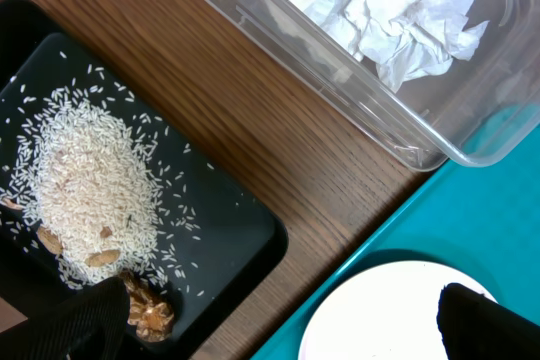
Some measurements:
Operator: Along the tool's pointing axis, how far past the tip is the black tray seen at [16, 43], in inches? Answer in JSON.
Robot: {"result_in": 8}
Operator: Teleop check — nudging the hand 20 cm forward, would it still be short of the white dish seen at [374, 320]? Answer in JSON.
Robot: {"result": false}
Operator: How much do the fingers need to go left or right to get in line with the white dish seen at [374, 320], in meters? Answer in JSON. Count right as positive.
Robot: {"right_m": 0.08}
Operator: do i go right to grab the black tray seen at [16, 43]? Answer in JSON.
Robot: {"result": false}
